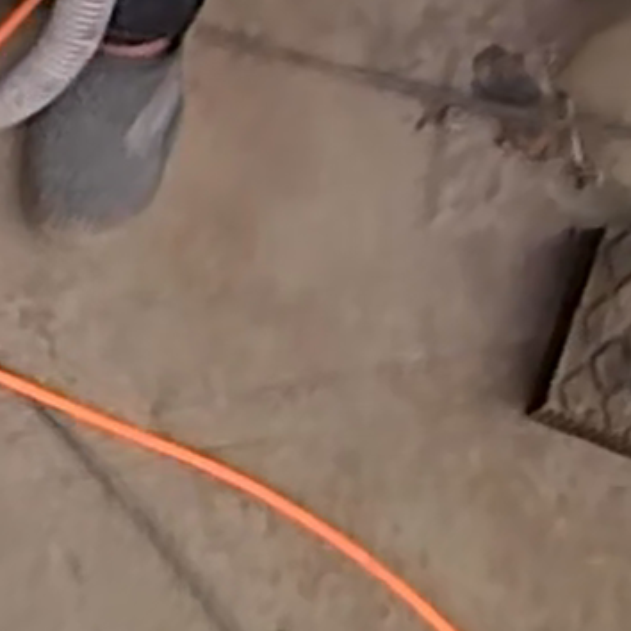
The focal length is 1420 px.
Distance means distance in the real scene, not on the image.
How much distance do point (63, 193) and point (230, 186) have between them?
16.4 centimetres

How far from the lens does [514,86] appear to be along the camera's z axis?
55.42 inches

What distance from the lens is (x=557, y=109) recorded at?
4.541 ft

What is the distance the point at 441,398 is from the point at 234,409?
18.5cm

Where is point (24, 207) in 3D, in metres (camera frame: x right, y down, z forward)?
(-0.259, -0.096, 1.265)

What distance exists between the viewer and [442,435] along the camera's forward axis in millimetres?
1254

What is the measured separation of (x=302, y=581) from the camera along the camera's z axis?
1209mm

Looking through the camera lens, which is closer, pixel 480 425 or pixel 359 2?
pixel 480 425

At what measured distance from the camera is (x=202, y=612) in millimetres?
1192

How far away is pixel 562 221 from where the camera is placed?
1.35 m

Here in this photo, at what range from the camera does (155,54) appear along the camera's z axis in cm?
128.2

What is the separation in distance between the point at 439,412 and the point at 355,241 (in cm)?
18.1

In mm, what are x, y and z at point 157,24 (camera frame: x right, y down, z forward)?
(-141, -260, 1267)

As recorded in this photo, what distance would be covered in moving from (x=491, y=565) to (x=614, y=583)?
11.2cm

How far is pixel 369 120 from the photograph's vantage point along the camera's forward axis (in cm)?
136.5

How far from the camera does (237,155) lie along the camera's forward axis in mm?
1328

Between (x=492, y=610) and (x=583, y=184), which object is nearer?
(x=492, y=610)

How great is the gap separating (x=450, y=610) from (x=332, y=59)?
0.54 meters

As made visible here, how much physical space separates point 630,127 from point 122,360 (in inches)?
20.40

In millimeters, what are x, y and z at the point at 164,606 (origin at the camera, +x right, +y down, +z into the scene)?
(-126, 244, 1189)
